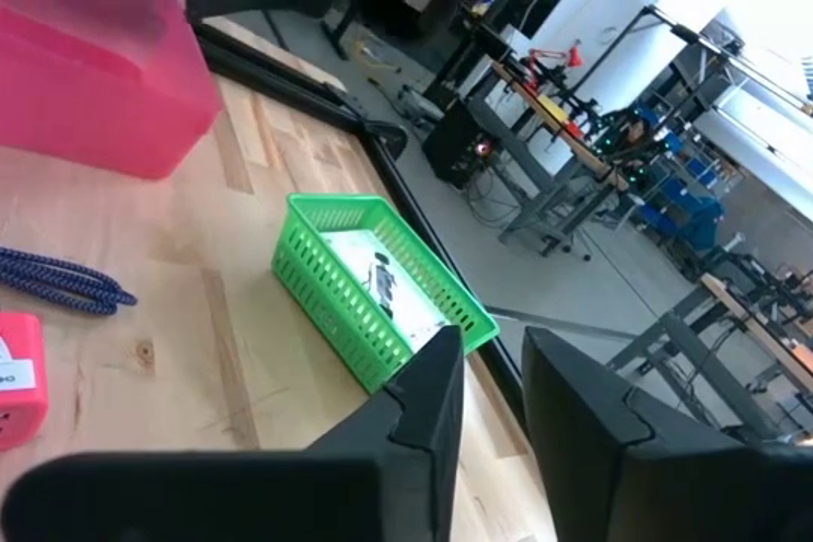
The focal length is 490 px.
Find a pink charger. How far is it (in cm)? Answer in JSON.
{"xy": [11, 359], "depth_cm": 17.2}
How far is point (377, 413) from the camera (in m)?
0.07
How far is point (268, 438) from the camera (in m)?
0.25
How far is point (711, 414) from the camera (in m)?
2.70
